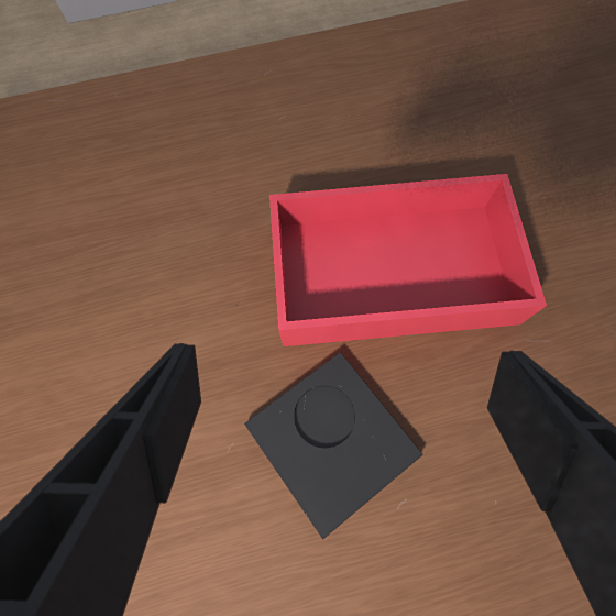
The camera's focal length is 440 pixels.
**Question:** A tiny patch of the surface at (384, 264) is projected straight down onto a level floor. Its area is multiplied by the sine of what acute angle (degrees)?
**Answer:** 90

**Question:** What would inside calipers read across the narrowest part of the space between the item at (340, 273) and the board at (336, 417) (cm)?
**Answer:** 1.0

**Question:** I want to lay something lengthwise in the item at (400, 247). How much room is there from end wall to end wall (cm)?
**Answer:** 16.6

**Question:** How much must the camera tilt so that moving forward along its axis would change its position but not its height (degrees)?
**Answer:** 70

